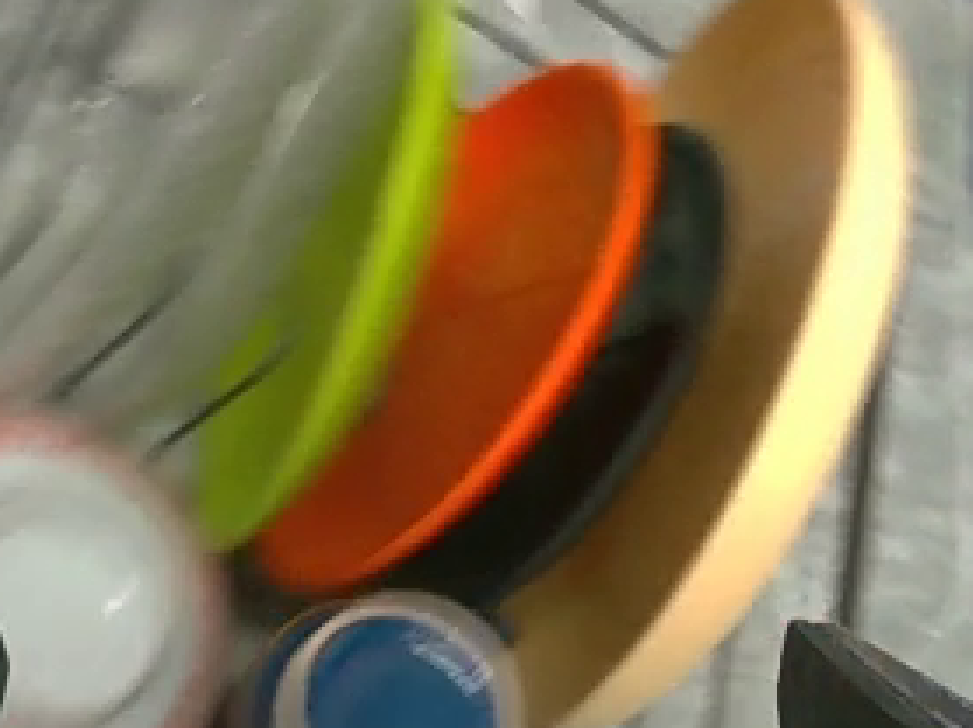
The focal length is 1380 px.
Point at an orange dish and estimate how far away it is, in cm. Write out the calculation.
Location: (551, 201)
Opposite edges: (359, 581), (614, 71)
Size in the image = √((614 - 359)² + (581 - 71)²) = 570 px
True size ≈ 13.7 cm
Distance = focal length · true size / size in the image = 1380 · 13.7 / 570 = 33.2 cm
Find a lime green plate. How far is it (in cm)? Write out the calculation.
Location: (330, 330)
Opposite edges: (218, 543), (457, 60)
Size in the image = √((457 - 218)² + (543 - 60)²) = 539 px
True size ≈ 11.7 cm
Distance = focal length · true size / size in the image = 1380 · 11.7 / 539 = 30.0 cm
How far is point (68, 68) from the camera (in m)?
0.401
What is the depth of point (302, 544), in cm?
32.2
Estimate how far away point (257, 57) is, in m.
0.288
